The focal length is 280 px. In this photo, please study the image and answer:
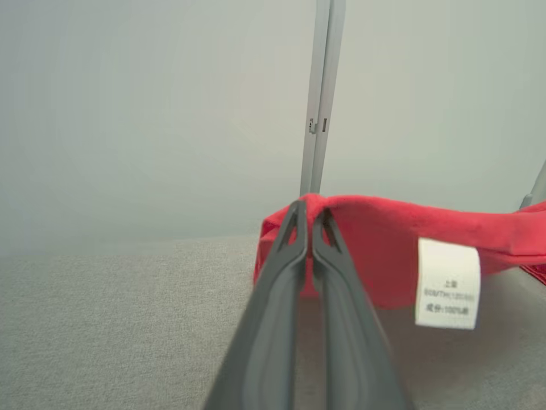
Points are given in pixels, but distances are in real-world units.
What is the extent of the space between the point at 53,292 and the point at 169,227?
1.284 ft

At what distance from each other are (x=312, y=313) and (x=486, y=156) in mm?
911

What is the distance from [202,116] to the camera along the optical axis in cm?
61.1

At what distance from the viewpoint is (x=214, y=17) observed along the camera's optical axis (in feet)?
1.751

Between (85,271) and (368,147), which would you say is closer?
(85,271)

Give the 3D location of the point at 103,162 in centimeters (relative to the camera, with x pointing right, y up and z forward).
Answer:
(-35.9, 9.2, 61.5)

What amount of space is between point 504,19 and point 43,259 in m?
1.113

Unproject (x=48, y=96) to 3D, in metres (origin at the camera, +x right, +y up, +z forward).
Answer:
(-0.424, 0.205, 0.541)

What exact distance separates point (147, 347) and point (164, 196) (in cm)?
46.0

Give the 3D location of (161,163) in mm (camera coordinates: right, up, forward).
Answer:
(-247, 94, 639)

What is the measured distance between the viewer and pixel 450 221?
0.315 ft

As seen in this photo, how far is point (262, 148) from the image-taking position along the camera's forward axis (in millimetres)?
671

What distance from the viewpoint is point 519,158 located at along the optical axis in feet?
2.889

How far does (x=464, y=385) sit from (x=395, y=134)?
2.120 ft

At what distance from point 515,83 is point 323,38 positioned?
643 mm

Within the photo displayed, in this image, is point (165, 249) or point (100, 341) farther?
point (165, 249)

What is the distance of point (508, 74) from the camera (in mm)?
723

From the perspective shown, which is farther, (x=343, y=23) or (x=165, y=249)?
(x=343, y=23)

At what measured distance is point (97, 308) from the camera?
30.0cm

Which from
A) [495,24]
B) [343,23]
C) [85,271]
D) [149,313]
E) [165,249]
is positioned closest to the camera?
[149,313]

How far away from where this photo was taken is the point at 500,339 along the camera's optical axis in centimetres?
27.1

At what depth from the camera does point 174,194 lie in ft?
2.224

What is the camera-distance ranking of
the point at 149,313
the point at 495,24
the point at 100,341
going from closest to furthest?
the point at 100,341 → the point at 149,313 → the point at 495,24
